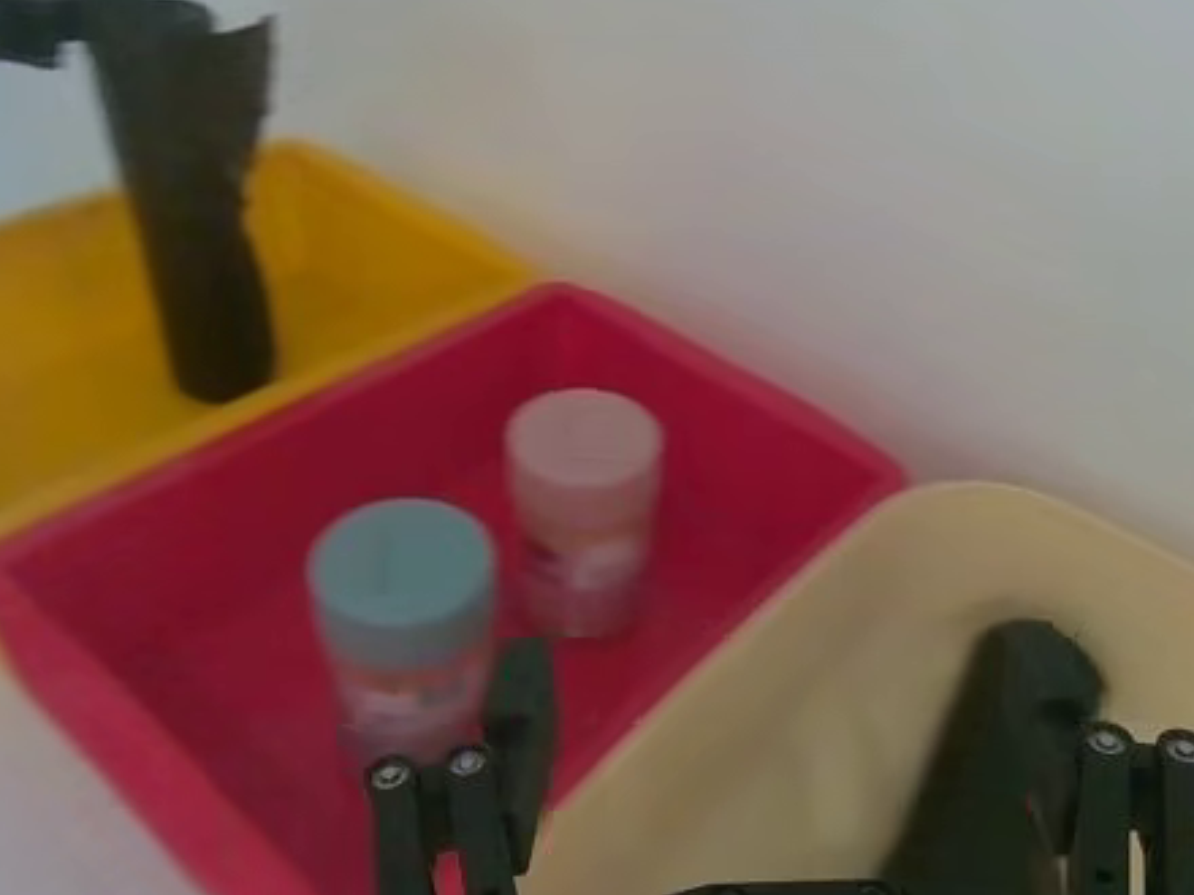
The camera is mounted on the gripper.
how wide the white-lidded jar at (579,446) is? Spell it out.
four centimetres

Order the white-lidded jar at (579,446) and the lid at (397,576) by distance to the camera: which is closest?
the lid

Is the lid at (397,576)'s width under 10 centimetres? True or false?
true

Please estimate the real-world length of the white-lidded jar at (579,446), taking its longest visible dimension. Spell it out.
nine centimetres

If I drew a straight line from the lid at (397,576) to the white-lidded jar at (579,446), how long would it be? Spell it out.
eight centimetres

